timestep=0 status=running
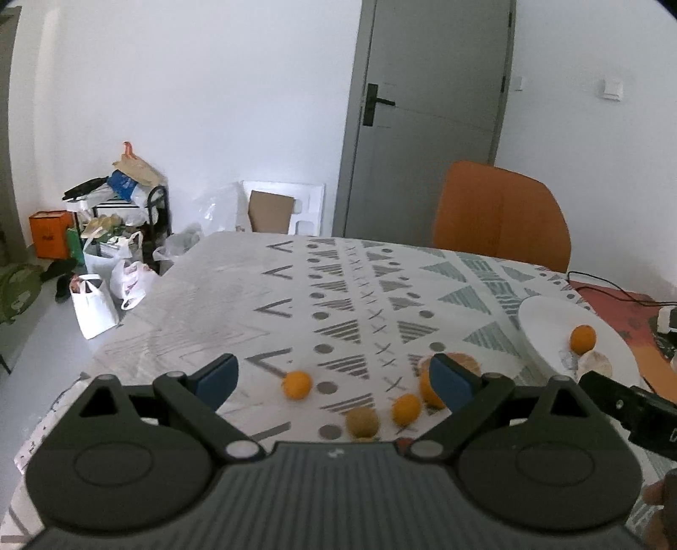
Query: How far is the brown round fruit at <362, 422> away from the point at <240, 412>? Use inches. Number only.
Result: 3.9
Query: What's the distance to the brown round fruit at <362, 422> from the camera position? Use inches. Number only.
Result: 8.8
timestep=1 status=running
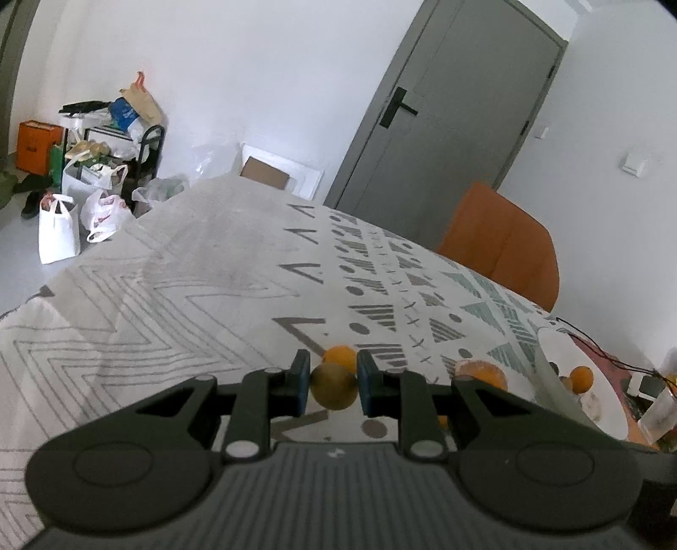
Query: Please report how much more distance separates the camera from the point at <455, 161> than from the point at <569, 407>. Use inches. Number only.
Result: 52.6
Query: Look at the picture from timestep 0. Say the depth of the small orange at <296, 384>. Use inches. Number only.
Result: 9.9
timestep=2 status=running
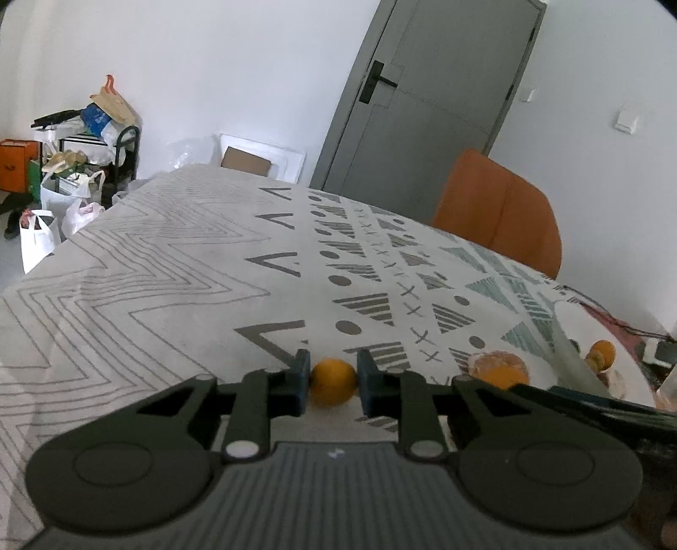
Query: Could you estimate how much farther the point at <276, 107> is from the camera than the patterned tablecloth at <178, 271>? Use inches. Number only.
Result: 46.7
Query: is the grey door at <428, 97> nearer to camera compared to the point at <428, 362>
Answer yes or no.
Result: No.
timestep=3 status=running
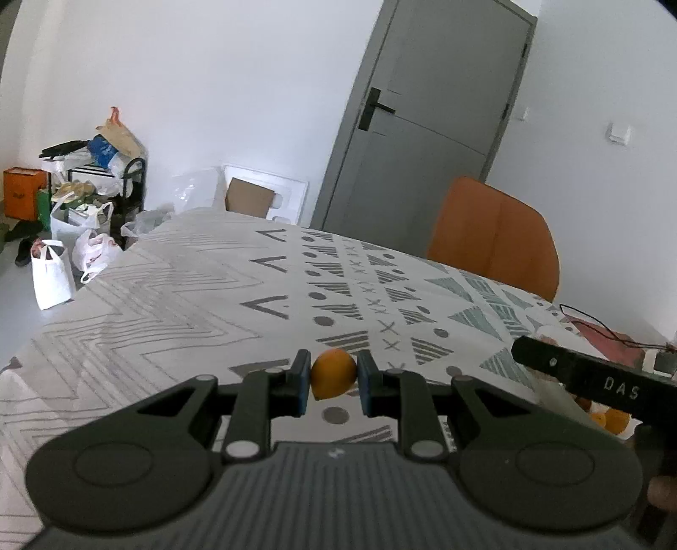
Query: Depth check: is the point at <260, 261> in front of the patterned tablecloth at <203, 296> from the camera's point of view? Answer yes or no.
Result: No.
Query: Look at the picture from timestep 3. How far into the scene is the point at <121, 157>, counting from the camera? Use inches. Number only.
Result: 49.2
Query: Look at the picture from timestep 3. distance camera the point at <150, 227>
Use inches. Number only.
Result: 53.0
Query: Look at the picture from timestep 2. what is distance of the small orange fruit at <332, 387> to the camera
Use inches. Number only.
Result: 5.0
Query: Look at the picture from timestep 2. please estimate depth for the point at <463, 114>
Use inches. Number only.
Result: 56.8
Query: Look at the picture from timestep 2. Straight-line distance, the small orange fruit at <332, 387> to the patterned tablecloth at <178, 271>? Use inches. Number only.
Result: 5.5
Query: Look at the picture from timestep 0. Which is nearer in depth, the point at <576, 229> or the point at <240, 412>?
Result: point at <240, 412>
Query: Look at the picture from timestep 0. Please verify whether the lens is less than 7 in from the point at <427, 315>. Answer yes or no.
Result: No.
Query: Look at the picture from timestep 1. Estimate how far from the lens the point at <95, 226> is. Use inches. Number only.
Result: 43.2
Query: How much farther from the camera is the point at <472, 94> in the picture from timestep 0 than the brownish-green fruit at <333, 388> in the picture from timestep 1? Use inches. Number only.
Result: 50.4
